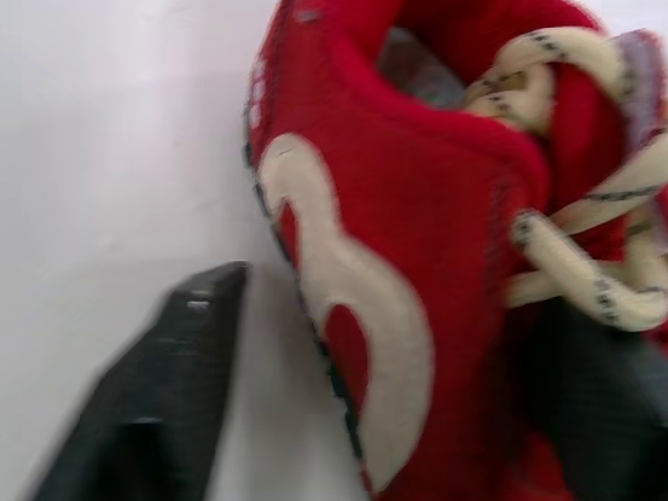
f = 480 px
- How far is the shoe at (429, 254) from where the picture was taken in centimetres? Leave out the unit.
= 6.7
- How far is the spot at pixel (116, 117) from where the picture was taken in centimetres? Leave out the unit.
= 10.7
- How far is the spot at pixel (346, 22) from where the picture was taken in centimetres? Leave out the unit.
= 7.6
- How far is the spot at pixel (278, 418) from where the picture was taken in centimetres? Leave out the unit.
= 9.5
